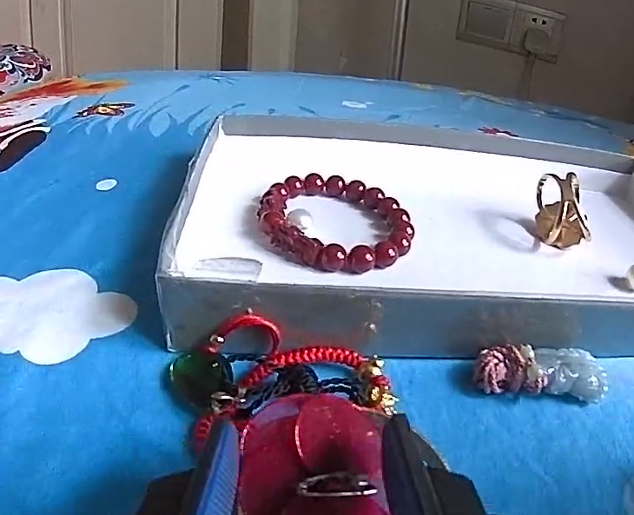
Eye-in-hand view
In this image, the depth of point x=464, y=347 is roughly 190 mm.
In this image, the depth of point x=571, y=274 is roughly 249 mm.
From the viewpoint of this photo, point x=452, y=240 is 265 mm away.
